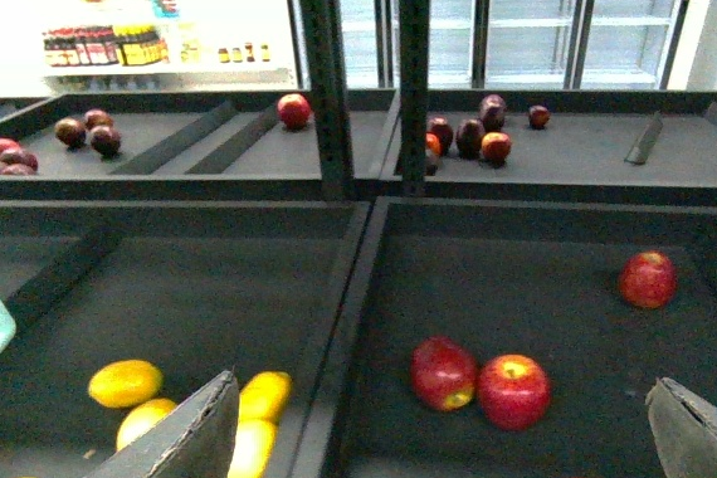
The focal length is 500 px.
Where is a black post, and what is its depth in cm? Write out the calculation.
Location: (333, 137)
Edges: (310, 87), (344, 85)
Span in the image = sqrt((344 - 310)^2 + (87 - 85)^2) = 34 px
Real span ≈ 5.6 cm
Depth = focal length * real span / span in the image = 500 * 5.6 / 34 = 82.4 cm
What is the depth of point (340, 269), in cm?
73.5
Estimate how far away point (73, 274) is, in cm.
88.7
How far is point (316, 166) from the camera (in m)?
1.228
